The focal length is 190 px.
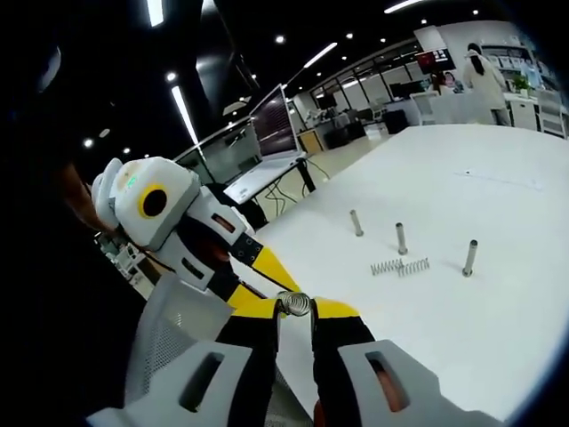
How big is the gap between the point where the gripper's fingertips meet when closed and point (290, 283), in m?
0.021

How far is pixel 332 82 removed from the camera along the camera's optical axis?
4.700 metres

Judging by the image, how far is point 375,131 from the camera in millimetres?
4303

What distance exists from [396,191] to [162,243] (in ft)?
1.588

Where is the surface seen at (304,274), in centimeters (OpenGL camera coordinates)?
(2.4, -10.7, -34.4)

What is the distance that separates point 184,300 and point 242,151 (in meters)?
5.961

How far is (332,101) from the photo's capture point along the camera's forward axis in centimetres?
485.9

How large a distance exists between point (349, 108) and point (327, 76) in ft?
4.614

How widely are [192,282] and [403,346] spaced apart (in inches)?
9.11

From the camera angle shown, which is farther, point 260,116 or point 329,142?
point 329,142

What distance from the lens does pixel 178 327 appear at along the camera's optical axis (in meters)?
0.197

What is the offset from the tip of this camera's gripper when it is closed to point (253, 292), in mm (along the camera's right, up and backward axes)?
(-34, 3, -13)

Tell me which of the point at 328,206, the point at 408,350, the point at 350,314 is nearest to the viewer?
the point at 350,314

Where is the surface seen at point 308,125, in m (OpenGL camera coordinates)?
(0.510, 2.731, -5.128)

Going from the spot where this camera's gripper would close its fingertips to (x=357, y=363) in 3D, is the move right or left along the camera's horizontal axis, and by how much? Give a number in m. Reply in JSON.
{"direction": "right", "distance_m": 0.018}

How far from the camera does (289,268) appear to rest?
1.252 feet

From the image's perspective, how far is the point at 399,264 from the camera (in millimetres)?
252

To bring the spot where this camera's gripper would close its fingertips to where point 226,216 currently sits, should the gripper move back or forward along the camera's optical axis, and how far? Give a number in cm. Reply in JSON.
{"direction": "forward", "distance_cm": 3.2}

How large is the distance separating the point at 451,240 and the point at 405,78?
581.9cm

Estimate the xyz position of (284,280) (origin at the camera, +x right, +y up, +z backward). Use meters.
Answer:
(-0.006, -0.050, -0.143)

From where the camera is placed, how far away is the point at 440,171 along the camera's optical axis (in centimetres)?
38.9

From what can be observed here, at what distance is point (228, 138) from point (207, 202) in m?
6.083

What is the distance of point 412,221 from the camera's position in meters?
0.311

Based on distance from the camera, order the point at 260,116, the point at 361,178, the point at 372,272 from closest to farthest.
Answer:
1. the point at 372,272
2. the point at 361,178
3. the point at 260,116

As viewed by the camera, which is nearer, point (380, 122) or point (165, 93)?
point (165, 93)

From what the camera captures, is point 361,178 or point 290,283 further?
point 361,178

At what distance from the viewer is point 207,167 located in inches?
215.75
